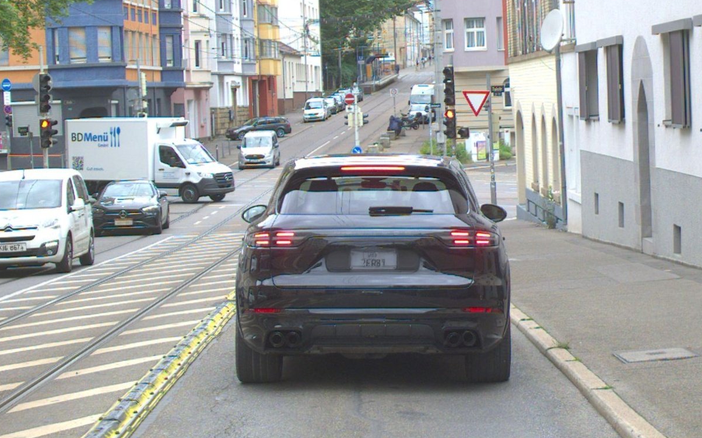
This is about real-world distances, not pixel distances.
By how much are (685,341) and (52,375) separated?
17.2 ft

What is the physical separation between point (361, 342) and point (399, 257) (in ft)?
2.02

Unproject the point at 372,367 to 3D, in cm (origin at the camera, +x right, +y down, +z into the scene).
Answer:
(14, 101, 1381)

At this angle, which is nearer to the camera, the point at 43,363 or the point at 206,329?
the point at 43,363

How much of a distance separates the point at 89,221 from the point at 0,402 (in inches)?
781

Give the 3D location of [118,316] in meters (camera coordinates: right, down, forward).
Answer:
(-2.63, 1.10, 22.76)

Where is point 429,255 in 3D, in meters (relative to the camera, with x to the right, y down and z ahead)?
(0.52, 0.24, 13.37)

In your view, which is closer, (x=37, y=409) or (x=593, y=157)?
(x=37, y=409)

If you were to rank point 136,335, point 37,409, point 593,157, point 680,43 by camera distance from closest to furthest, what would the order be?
point 37,409 → point 136,335 → point 680,43 → point 593,157

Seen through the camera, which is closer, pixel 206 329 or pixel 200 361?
pixel 200 361

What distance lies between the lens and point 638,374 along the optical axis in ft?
47.7

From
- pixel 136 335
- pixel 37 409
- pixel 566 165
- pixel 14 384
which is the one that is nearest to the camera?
pixel 37 409

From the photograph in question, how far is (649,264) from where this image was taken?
93.4 ft

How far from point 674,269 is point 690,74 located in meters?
2.56

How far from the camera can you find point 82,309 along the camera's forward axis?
24.2 metres

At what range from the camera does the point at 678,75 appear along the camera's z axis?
2747 cm

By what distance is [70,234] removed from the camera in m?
33.4

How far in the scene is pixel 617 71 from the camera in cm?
3442

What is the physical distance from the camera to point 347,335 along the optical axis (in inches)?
527

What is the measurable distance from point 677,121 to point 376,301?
50.0ft

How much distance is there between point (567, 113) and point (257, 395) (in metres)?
32.5

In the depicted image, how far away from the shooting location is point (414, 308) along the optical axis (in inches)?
526

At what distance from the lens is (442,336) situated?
1346 centimetres
